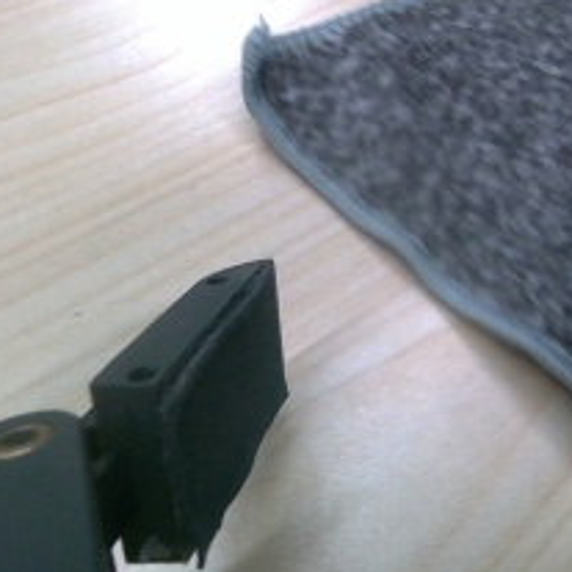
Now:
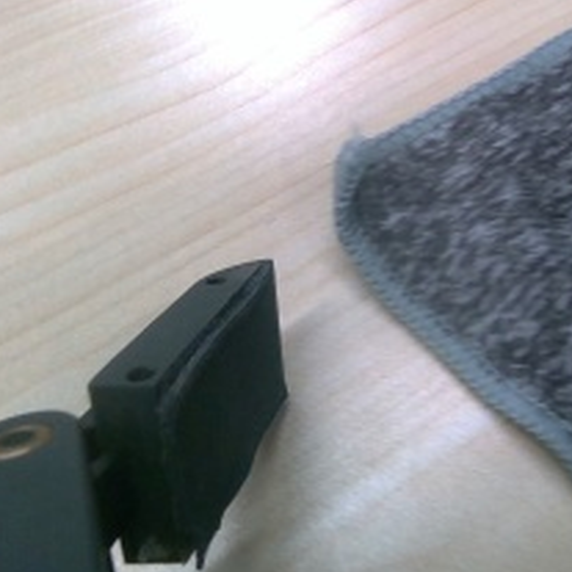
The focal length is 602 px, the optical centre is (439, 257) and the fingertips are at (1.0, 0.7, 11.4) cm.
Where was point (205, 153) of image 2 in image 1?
[134, 128]
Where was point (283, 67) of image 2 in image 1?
[212, 53]
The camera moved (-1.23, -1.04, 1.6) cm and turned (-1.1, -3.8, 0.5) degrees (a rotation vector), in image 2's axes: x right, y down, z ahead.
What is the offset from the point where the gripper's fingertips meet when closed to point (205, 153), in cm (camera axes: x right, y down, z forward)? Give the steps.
Match in image 1: (134, 128)
Lens distortion: small
With the camera's turn undone = (134, 128) rotated by (1.1, 3.8, -0.5) degrees = (180, 122)
Disparity in y = 122 − 153 = -31 px
Pixels from centre = 122 − 257 = -135 px
Depth = (focal length × move down − pixels from centre × move ahead) ÷ disparity = (602 × (-1.04) − (-135) × 1.6) ÷ (-31) = (-626.08 − (-216)) ÷ (-31) = -410.08 ÷ (-31) = 13.2 cm
Right of the camera = (x − centre x) × depth ÷ focal length = (205 − 439) × 13.2 ÷ 602 = -5.1 cm
Down from the camera = (y − centre y) × depth ÷ focal length = (153 − 257) × 13.2 ÷ 602 = -2.3 cm
From the fingertips = (right, down, depth) − fingertips = (-5.1, -2.3, 13.2) − (1.0, 0.7, 11.4) = (-6.1, -3.0, 1.8) cm
Between the fingers? no
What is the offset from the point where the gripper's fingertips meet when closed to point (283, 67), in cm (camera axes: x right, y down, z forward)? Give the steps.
Match in image 1: (212, 53)
Lens distortion: small
With the camera's turn undone = (212, 53) rotated by (1.1, 3.8, -0.5) degrees = (253, 47)
Disparity in x = 253 − 283 = -30 px
Pixels from centre = 253 − 439 = -186 px
Depth = (focal length × move right − pixels from centre × move ahead) ÷ disparity = (602 × (-1.23) − (-186) × 1.6) ÷ (-30) = (-740.46 − (-297.6)) ÷ (-30) = -442.86 ÷ (-30) = 14.8 cm
Right of the camera = (x − centre x) × depth ÷ focal length = (283 − 439) × 14.8 ÷ 602 = -3.8 cm
Down from the camera = (y − centre y) × depth ÷ focal length = (67 − 257) × 14.8 ÷ 602 = -4.7 cm
From the fingertips = (right, down, depth) − fingertips = (-3.8, -4.7, 14.8) − (1.0, 0.7, 11.4) = (-4.8, -5.4, 3.4) cm
Between the fingers? no
